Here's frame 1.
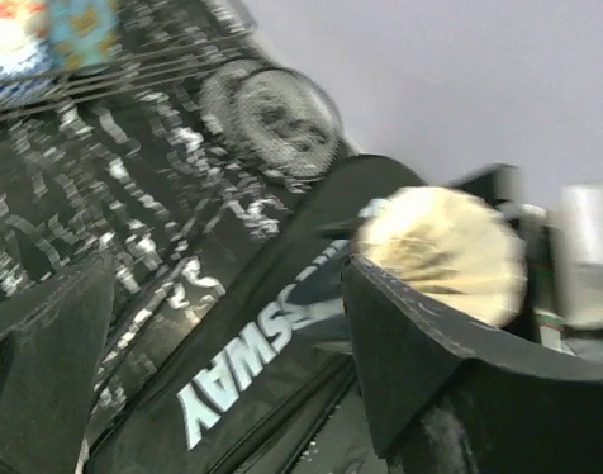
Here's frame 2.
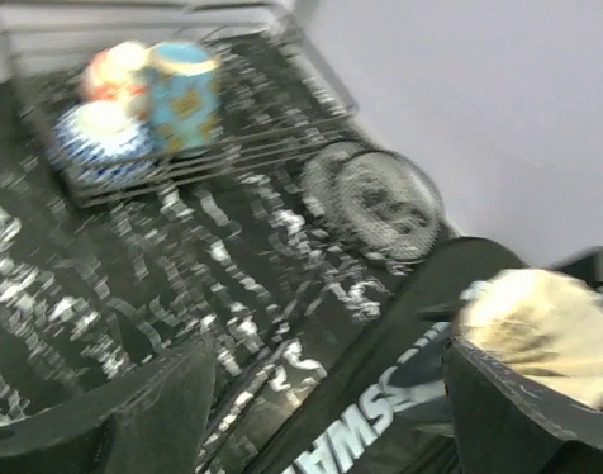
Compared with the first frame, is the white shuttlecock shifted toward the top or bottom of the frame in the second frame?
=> Bottom.
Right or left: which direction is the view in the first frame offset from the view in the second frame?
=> Right.
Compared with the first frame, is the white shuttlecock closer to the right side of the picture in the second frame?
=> Yes.
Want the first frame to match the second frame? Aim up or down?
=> Up.
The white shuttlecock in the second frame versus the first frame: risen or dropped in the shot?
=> Dropped.
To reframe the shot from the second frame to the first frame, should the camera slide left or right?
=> Right.
